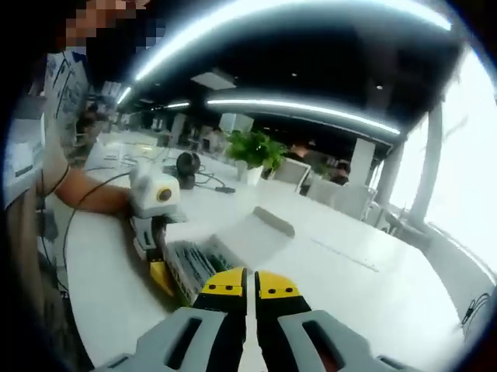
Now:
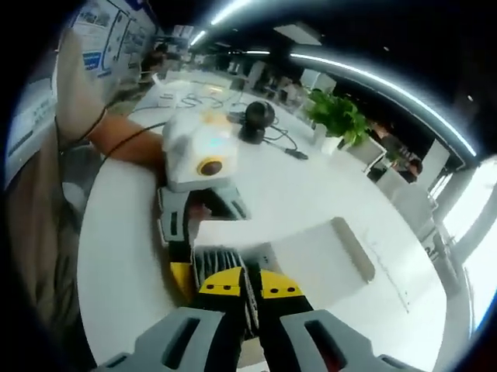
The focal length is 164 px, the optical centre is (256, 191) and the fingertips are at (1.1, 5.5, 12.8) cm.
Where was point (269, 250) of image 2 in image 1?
[217, 239]
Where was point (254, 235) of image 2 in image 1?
[205, 232]
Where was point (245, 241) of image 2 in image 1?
[200, 235]
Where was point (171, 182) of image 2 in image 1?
[139, 211]
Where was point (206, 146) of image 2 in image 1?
[161, 178]
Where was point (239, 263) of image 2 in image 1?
[200, 252]
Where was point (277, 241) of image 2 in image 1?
[221, 231]
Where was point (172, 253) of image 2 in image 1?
[150, 257]
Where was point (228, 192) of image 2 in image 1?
[177, 216]
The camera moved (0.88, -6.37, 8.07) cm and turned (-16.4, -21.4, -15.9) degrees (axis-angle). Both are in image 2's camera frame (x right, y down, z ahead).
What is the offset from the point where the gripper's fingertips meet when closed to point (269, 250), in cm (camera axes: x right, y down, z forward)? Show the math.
In image 1: (217, 239)
Lens distortion: small
With the camera's turn undone = (217, 239) rotated by (16.4, 21.4, 15.9) degrees = (274, 187)
Parallax in y = 187 - 250 = -63 px
Pixels from centre = 187 - 191 = -4 px
Depth = (focal length · move down - pixels from centre · move ahead) / parallax = (164 · (-6.37) - (-4) · 8.07) / (-63) = (-1044.68 - (-32.28)) / (-63) = -1012.4 / (-63) = 16.1 cm
Right of the camera ≈ 1.3 cm
Down from the camera ≈ 6.1 cm
From the fingertips = (right, down, depth) - fingertips = (1.3, 6.1, 16.1) - (1.1, 5.5, 12.8) = (0.2, 0.6, 3.3) cm
Between the fingers? no
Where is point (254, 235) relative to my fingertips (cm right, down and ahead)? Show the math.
In image 1: (205, 232)
Lens distortion: small
With the camera's turn undone = (205, 232) rotated by (16.4, 21.4, 15.9) degrees = (266, 177)
Parallax in y = 177 - 235 = -58 px
Pixels from centre = 177 - 191 = -14 px
Depth = (focal length · move down - pixels from centre · move ahead) / parallax = (164 · (-6.37) - (-14) · 8.07) / (-58) = (-1044.68 - (-112.98)) / (-58) = -931.7 / (-58) = 16.1 cm
Right of the camera ≈ -0.2 cm
Down from the camera ≈ 4.5 cm
From the fingertips = (right, down, depth) - fingertips = (-0.2, 4.5, 16.1) - (1.1, 5.5, 12.8) = (-1.3, -1.0, 3.3) cm
Between the fingers? no
